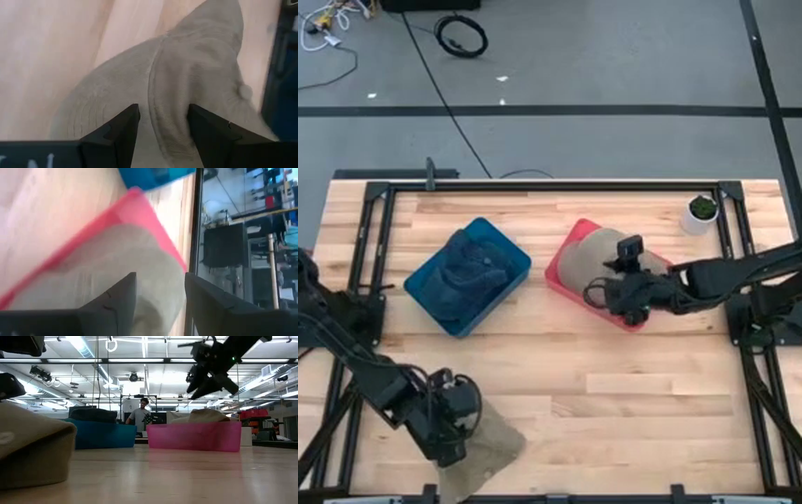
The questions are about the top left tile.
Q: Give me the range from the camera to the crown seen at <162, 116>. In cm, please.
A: approximately 11.3 cm
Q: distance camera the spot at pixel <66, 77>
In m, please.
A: approximately 0.129 m
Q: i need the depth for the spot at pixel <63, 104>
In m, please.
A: approximately 0.126 m
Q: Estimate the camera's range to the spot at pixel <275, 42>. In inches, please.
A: approximately 7.4 in
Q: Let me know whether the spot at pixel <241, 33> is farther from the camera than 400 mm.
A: no
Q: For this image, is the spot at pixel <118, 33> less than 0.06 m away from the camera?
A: no
